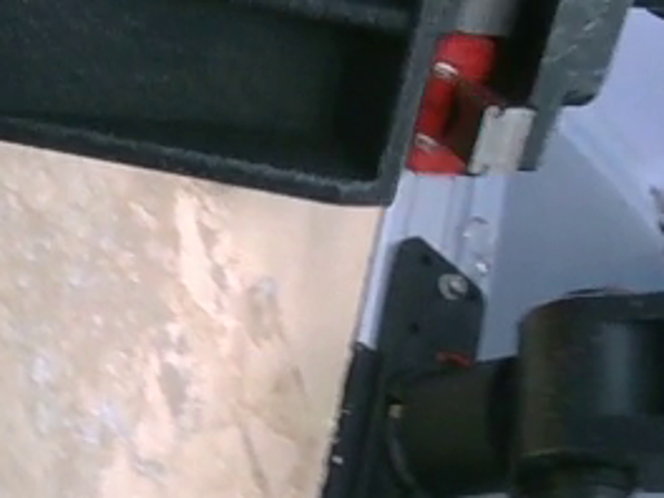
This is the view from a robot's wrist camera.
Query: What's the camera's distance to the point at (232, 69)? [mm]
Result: 140
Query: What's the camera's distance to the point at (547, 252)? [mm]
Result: 679
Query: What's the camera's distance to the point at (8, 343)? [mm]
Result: 378
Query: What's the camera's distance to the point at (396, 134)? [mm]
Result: 139
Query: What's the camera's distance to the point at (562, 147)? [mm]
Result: 719
